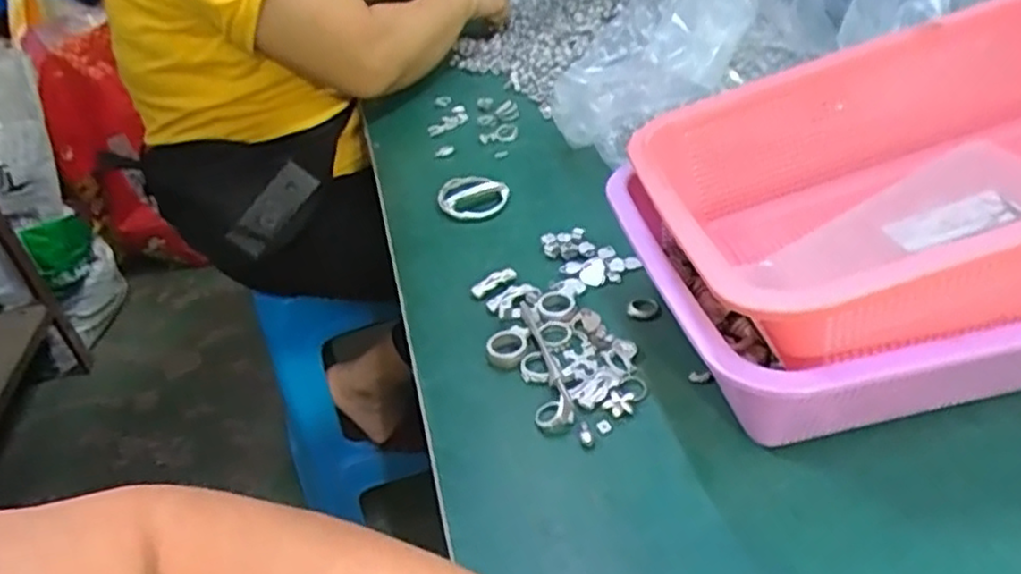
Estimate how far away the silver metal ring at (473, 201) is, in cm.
61.6
